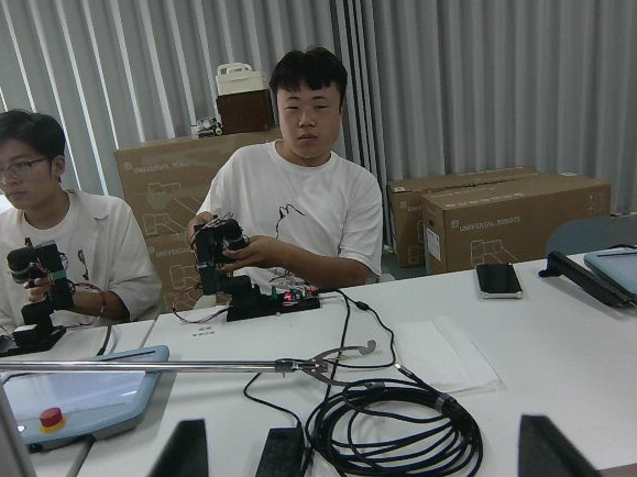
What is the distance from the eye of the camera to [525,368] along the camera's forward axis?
0.765 metres

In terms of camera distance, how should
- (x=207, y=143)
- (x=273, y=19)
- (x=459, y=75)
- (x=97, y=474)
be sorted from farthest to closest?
(x=459, y=75) > (x=273, y=19) > (x=207, y=143) > (x=97, y=474)

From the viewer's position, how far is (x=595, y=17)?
3132 mm

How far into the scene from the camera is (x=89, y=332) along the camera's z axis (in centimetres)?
108.4

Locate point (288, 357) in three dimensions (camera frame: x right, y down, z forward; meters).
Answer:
(-0.052, 0.207, 0.886)

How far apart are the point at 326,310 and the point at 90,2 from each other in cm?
268.3

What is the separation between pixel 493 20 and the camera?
3.088 metres

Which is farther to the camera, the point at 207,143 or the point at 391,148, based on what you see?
the point at 391,148

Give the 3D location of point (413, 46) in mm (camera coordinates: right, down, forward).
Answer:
(572, -1162, 3104)

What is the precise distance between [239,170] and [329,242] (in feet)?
1.105

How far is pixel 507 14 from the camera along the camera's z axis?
10.117 feet

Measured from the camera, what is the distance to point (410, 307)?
1.010m

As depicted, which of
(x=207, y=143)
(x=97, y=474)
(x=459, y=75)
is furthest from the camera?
(x=459, y=75)

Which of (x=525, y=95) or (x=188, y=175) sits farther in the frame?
(x=525, y=95)

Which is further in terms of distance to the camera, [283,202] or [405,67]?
[405,67]

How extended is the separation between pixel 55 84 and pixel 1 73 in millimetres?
298

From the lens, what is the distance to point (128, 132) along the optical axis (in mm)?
3079

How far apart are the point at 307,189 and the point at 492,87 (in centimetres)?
225.4

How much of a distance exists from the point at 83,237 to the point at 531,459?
1.421m

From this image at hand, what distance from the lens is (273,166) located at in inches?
57.41

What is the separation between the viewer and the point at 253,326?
101.7 centimetres

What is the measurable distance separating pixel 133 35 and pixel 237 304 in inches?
96.29

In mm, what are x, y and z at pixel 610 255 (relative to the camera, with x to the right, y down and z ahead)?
(599, 35, 1045)
